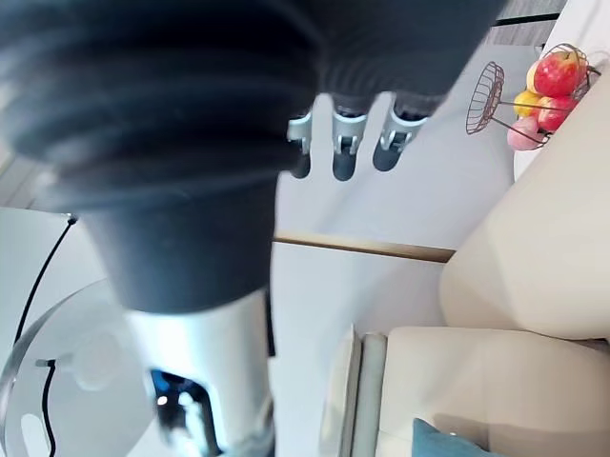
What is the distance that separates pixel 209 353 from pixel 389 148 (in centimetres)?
13.7

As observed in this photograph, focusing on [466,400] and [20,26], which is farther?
[466,400]

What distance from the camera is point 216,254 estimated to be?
65 millimetres

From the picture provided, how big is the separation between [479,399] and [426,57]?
0.559m

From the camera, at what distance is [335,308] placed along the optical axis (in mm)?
890

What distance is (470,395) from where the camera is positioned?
18.57 inches

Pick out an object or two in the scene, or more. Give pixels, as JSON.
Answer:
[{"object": "wire fruit basket", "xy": [529, 89]}]

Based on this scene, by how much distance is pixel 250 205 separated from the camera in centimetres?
6.9

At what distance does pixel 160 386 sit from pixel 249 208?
0.196 feet

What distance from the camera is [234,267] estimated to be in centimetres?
6.6

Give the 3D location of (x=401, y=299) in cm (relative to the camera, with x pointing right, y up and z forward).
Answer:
(31.0, -17.9, 86.5)

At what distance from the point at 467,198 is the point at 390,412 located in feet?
2.346

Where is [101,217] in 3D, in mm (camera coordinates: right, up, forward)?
(-45, 5, 66)

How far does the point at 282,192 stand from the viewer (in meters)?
1.110

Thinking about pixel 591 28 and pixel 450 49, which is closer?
pixel 450 49

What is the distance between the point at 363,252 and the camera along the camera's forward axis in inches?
38.12

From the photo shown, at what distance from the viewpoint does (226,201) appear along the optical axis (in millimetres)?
64
